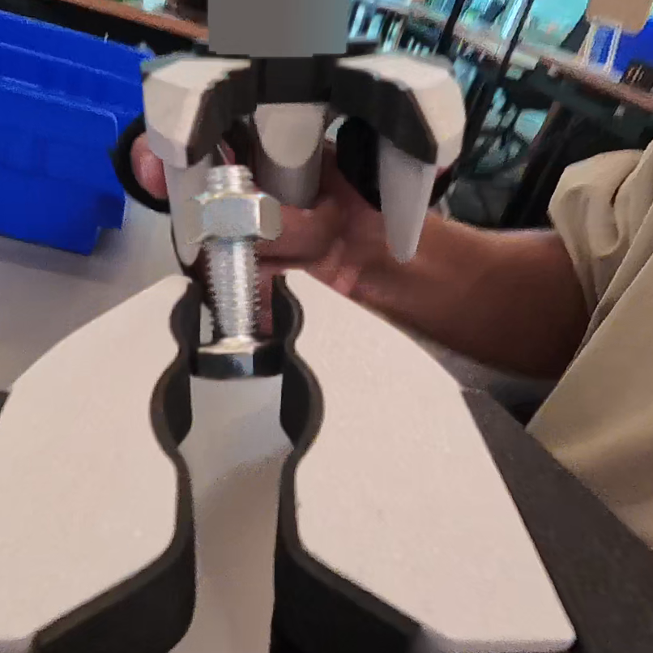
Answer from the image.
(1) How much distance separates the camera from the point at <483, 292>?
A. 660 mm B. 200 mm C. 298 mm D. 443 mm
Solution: D.
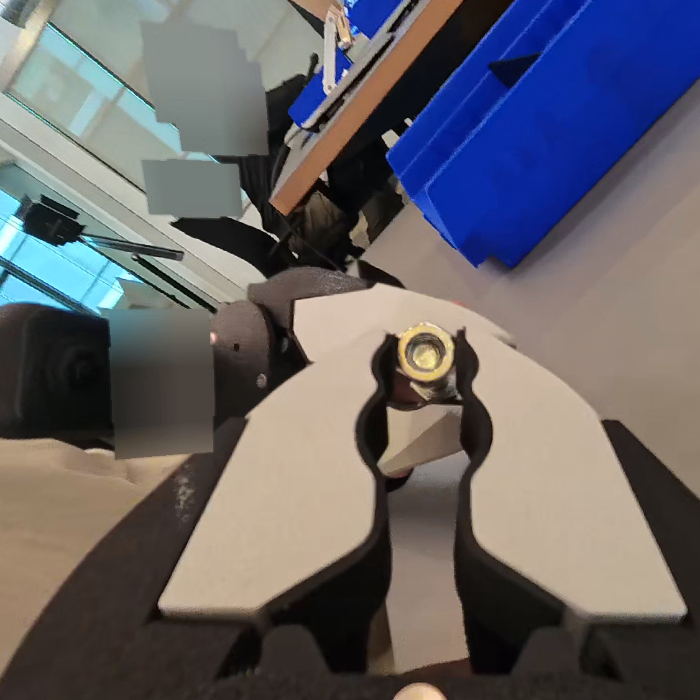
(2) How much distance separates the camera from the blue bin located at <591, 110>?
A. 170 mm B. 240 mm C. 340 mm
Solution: C.
